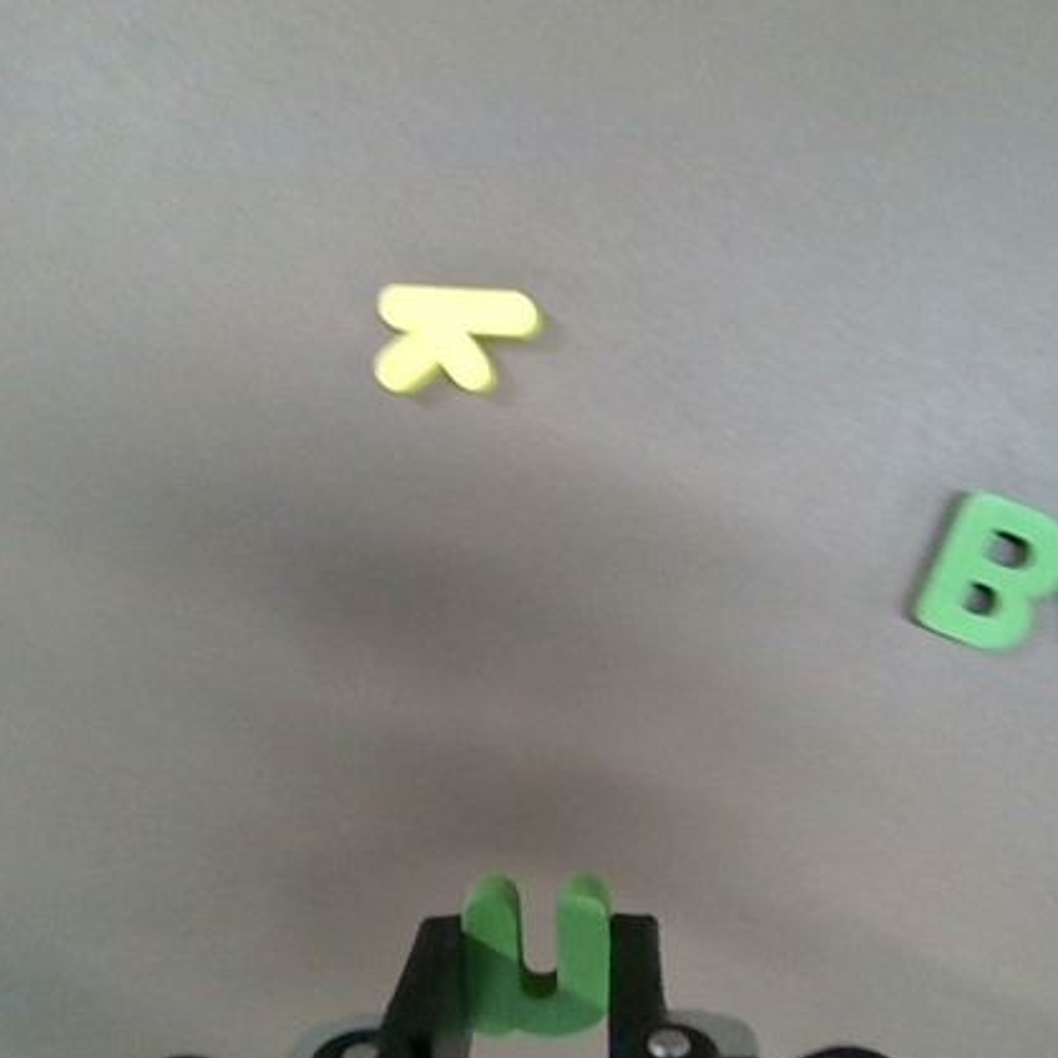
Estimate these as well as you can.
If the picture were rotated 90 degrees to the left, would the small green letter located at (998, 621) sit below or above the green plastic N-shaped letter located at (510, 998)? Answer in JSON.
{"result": "above"}
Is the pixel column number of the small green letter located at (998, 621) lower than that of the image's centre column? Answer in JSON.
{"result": "no"}
